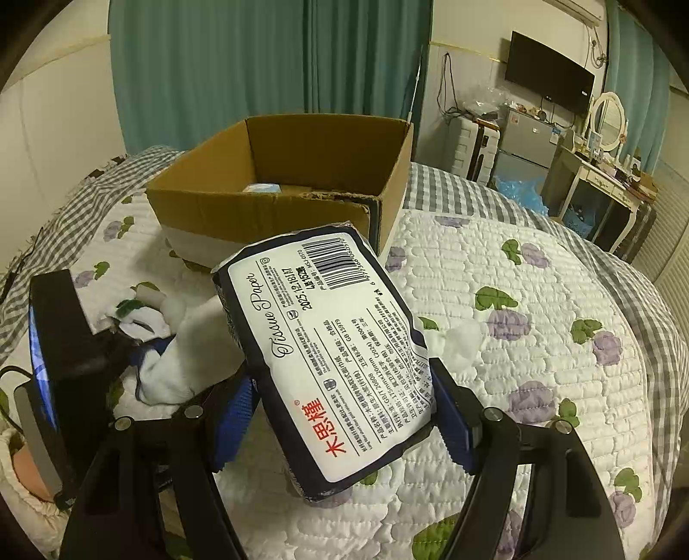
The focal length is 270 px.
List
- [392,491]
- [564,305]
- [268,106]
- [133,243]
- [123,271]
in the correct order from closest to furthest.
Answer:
[392,491]
[564,305]
[123,271]
[133,243]
[268,106]

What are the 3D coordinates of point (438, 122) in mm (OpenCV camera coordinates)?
(697, -1236, 1594)

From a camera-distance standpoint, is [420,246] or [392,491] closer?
[392,491]

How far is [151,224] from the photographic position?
30.9 centimetres

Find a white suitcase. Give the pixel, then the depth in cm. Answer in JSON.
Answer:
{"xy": [474, 147], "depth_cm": 130.1}

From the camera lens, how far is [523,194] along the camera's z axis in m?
1.136

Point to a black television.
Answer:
[549,80]

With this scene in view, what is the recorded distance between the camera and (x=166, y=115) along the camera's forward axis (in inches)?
27.83

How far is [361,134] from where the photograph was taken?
273 millimetres

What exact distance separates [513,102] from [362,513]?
6.709ft

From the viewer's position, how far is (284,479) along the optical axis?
14.2cm

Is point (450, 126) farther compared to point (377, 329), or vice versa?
point (450, 126)

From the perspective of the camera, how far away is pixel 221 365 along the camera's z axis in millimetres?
174

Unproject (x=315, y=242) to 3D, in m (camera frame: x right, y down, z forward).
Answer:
(-0.013, -0.022, 0.123)

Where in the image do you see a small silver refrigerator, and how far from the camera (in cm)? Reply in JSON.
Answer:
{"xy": [523, 144], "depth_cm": 118.1}

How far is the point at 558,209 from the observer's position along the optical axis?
1.408 metres

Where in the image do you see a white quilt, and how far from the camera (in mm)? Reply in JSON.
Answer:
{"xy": [495, 302], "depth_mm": 226}

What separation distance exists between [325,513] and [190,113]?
131.1cm

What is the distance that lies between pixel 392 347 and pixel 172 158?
700mm

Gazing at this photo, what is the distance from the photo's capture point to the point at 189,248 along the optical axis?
222 millimetres

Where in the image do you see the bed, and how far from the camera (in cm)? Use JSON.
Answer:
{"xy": [538, 276], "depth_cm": 24.5}

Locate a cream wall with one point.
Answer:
[56, 121]

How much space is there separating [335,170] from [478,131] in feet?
4.729
